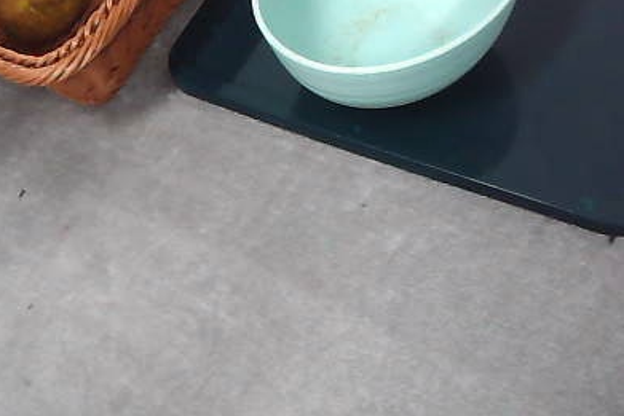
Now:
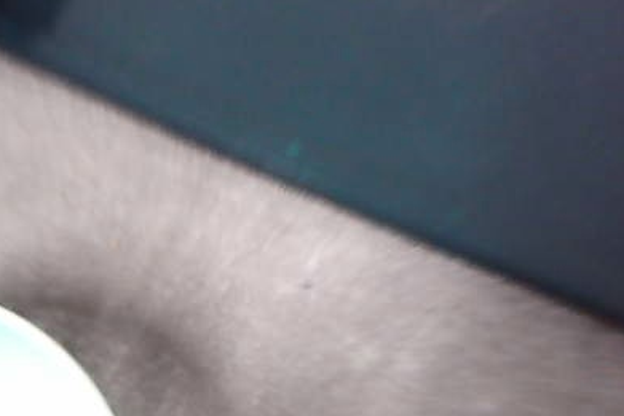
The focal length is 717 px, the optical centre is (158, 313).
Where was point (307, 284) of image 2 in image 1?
[364, 211]
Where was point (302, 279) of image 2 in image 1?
[361, 208]
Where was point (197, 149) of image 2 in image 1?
[303, 140]
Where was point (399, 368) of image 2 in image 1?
[417, 256]
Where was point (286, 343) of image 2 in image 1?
[348, 243]
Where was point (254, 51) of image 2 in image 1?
hidden
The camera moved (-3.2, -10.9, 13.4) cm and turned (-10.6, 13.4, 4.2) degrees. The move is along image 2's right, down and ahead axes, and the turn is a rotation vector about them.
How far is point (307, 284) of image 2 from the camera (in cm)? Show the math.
Same point in image 1: (364, 211)
Lens distortion: small
With the camera's turn undone = (364, 211) rotated by (10.6, -13.4, -4.2) degrees = (183, 68)
Parallax in y = 68 - 284 = -216 px
Pixels from centre = 68 - 313 = -245 px
Depth = (focal length × move down - pixels from centre × move ahead) / parallax = (717 × (-10.9) - (-245) × 13.4) / (-216) = (-7815.3 - (-3283)) / (-216) = -4532.3 / (-216) = 21.0 cm
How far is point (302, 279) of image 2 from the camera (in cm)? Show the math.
Same point in image 1: (361, 208)
Lens distortion: small
With the camera's turn undone = (361, 208) rotated by (10.6, -13.4, -4.2) degrees = (180, 64)
Parallax in y = 64 - 279 = -215 px
Pixels from centre = 64 - 313 = -249 px
Depth = (focal length × move down - pixels from centre × move ahead) / parallax = (717 × (-10.9) - (-249) × 13.4) / (-215) = (-7815.3 - (-3336.6)) / (-215) = -4478.7 / (-215) = 20.8 cm
